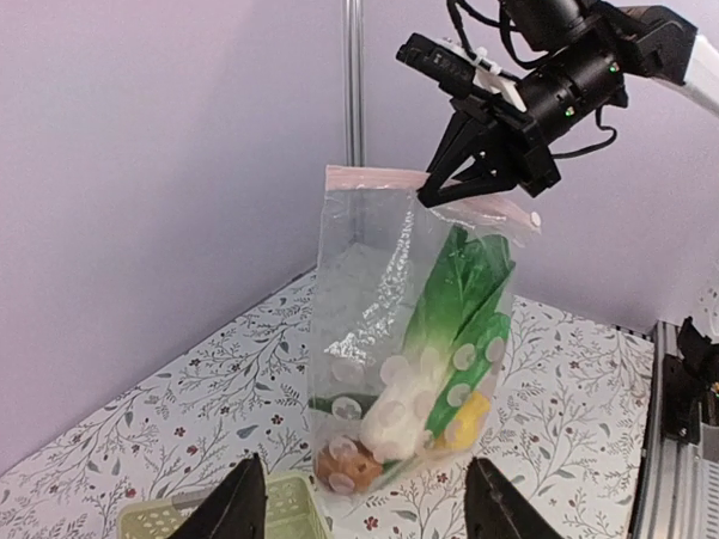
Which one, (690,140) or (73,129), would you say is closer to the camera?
(73,129)

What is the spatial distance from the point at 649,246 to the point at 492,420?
0.453 metres

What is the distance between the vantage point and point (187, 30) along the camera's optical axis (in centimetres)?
49.7

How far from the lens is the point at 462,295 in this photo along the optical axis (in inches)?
13.00

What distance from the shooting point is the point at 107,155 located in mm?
465

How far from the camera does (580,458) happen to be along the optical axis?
17.57 inches

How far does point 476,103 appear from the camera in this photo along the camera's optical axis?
0.907 feet

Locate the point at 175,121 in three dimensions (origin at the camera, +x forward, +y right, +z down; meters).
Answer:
(0.538, -0.274, -0.220)

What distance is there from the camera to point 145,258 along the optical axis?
56.2 cm

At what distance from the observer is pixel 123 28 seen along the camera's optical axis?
1.368ft

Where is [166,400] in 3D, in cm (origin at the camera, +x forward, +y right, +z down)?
(55.5, -29.4, 20.0)

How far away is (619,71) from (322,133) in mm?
649

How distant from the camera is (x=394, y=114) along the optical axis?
32.87 inches

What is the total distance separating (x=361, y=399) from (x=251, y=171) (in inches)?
19.57

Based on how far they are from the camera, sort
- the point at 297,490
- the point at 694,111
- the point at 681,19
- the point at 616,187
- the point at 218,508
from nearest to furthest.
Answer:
1. the point at 218,508
2. the point at 681,19
3. the point at 297,490
4. the point at 694,111
5. the point at 616,187

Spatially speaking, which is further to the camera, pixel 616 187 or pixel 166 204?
pixel 616 187

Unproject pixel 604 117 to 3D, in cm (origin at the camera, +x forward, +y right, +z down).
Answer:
(59.1, 42.8, -26.6)

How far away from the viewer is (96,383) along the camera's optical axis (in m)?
0.528

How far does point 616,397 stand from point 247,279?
68.0 centimetres

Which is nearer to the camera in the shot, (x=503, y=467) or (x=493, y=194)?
(x=493, y=194)

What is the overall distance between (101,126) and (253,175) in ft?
0.985

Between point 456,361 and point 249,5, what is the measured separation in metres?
0.629

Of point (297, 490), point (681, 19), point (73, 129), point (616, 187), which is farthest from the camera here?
point (616, 187)
